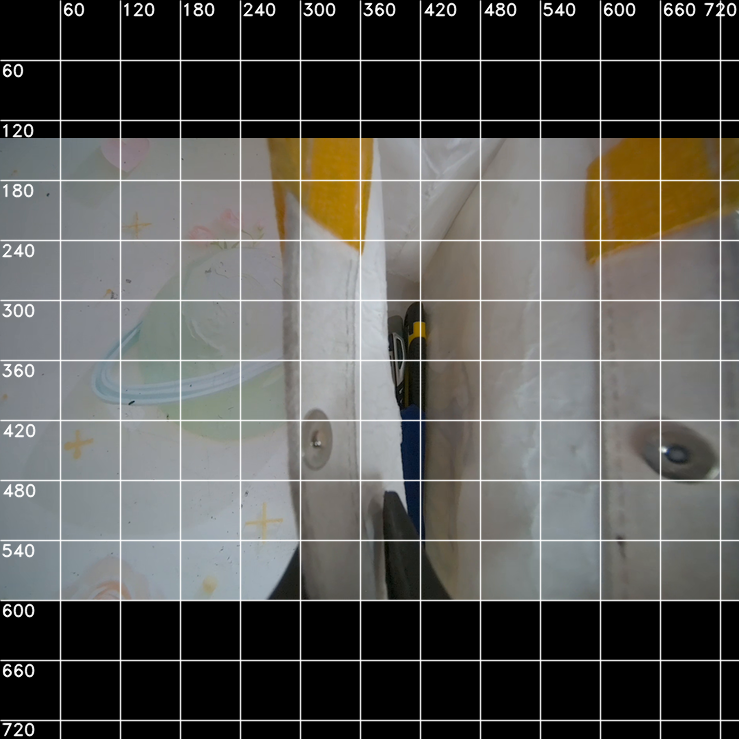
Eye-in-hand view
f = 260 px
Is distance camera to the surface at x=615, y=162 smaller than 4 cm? No
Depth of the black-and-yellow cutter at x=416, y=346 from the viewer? Approximately 24.7 cm.
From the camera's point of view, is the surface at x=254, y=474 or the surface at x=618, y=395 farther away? The surface at x=254, y=474 is further.
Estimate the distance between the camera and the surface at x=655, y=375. The depth is 8.0 cm.
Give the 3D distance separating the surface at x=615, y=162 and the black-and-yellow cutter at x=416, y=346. 16.8 cm
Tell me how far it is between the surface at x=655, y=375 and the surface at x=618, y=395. Approximately 1.0 cm.
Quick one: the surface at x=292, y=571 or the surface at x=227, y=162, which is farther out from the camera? The surface at x=227, y=162, I'd say.
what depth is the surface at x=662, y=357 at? Looks like 7.9 cm.
